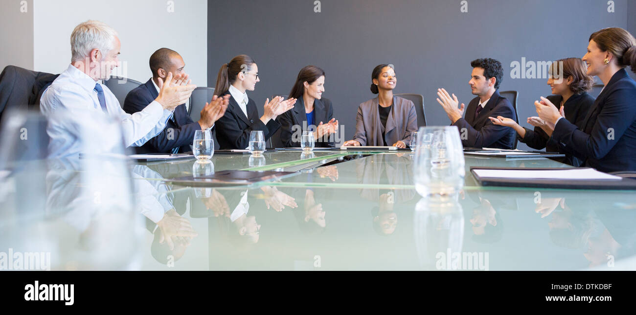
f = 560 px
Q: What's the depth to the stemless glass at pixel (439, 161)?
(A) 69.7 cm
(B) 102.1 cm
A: B
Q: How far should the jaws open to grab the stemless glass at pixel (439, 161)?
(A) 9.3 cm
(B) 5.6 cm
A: A
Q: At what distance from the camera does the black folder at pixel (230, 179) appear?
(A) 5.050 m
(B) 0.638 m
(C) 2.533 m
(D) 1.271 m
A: D
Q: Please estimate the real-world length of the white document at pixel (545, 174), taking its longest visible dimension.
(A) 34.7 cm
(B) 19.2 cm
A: A
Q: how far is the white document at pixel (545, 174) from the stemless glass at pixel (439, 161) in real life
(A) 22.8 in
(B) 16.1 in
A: B
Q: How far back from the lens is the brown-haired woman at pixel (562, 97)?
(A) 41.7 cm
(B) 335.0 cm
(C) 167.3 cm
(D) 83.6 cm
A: B
